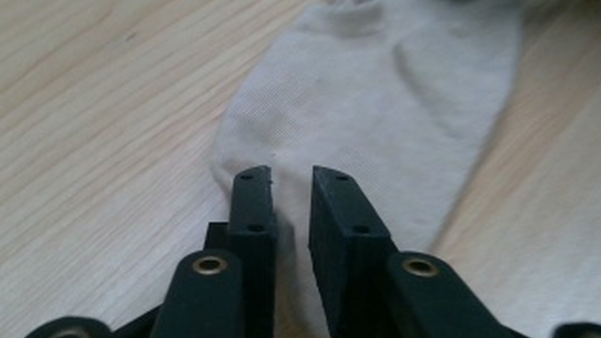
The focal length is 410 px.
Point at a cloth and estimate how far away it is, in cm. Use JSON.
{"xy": [372, 97], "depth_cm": 14.5}
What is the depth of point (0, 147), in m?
0.155
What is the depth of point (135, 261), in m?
0.130
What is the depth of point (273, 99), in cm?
14.3
